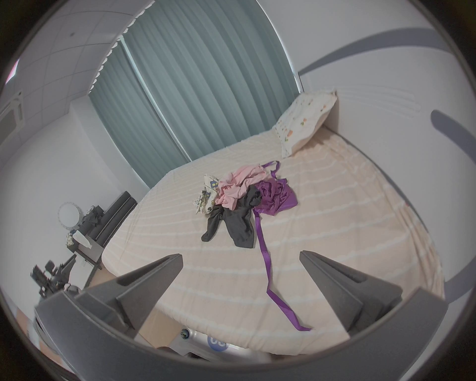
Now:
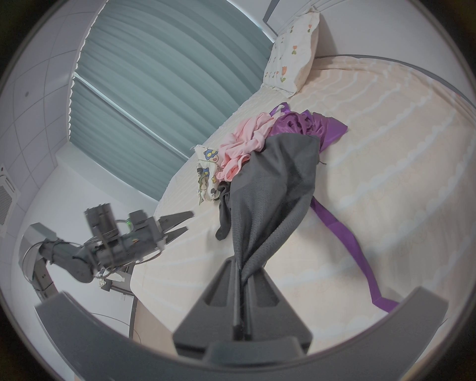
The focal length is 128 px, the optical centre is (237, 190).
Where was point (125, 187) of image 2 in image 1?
[122, 161]
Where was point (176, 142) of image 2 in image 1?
[184, 142]
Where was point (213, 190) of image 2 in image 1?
[209, 208]
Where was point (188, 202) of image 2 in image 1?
[182, 204]
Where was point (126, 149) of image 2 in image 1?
[137, 128]
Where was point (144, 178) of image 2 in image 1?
[143, 160]
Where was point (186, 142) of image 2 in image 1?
[194, 146]
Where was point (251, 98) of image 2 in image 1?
[260, 135]
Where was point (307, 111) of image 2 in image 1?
[285, 179]
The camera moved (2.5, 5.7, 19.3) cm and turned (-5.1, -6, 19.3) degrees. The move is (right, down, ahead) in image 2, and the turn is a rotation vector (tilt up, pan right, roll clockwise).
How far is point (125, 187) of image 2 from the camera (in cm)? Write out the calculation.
Match in image 1: (122, 161)
Lens distortion: too large to triangulate
Depth by eye ~ 220.6 cm
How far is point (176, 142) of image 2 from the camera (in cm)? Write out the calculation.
Match in image 1: (184, 142)
Lens distortion: too large to triangulate
Depth by eye ~ 167.4 cm
